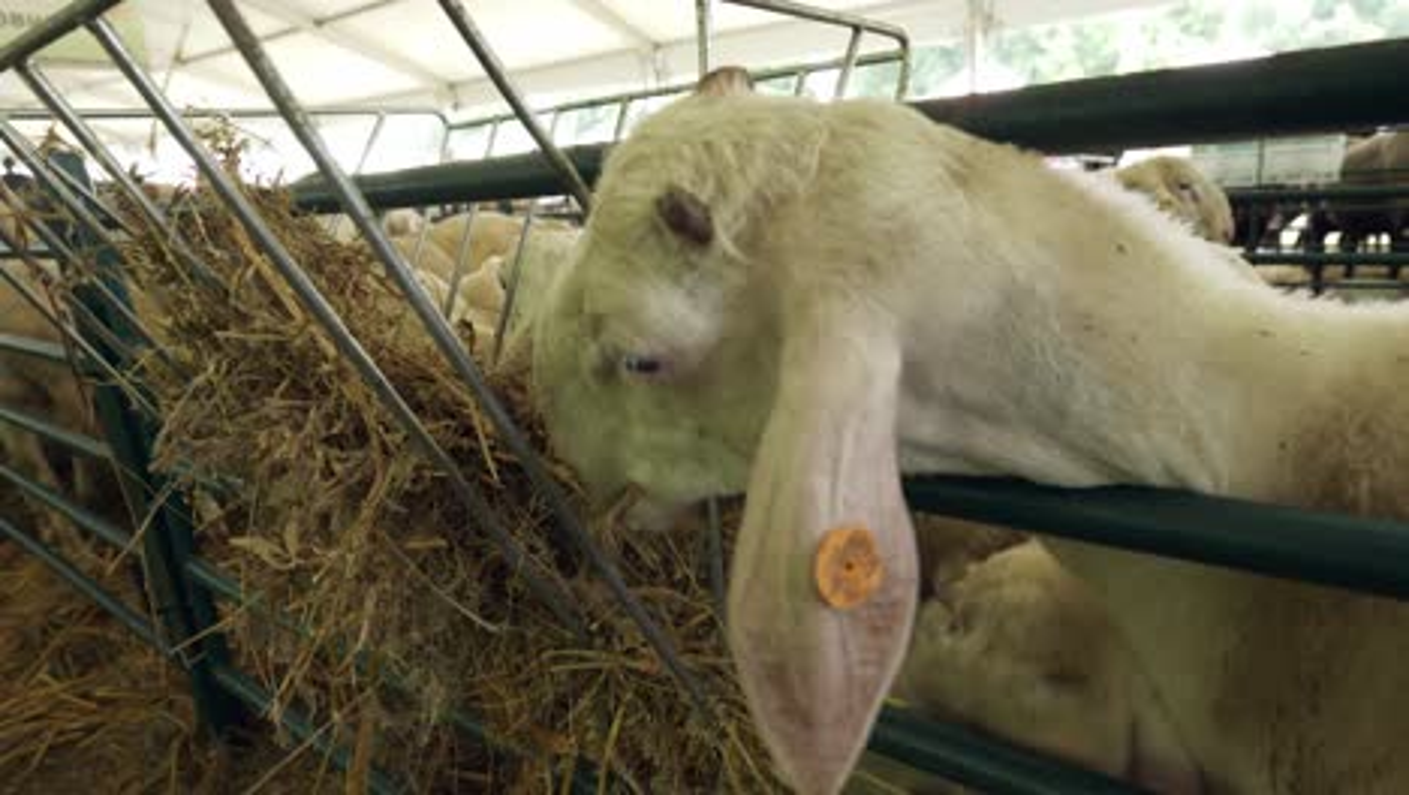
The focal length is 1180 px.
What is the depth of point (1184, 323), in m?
0.523
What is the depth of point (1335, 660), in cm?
52.1
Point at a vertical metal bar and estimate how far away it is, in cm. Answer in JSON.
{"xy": [329, 311], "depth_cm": 57.1}
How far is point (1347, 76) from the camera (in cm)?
41.4
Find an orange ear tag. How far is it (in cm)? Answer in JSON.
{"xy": [847, 567], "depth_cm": 44.5}
